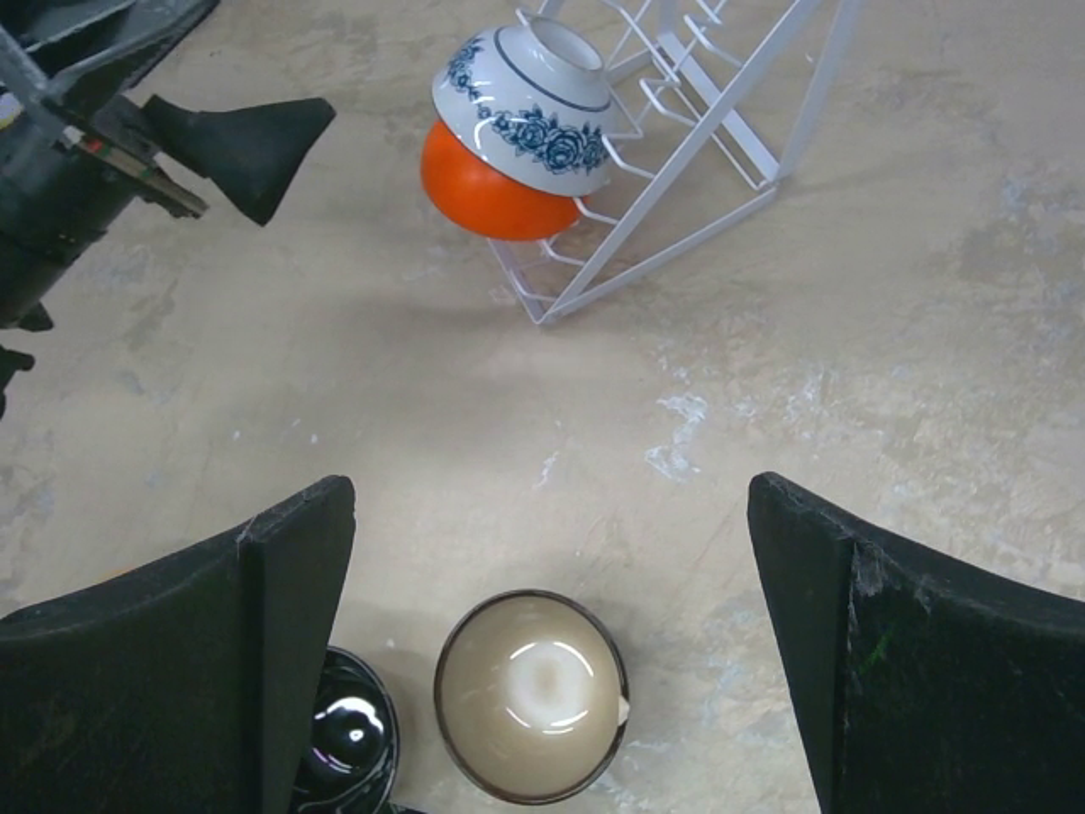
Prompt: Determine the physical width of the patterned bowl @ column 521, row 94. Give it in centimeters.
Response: 9.9 cm

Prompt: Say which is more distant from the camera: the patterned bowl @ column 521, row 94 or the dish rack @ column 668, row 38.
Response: the dish rack

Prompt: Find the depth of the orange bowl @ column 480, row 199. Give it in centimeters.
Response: 38.9 cm

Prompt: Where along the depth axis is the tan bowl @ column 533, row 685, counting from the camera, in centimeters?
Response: 41.7 cm

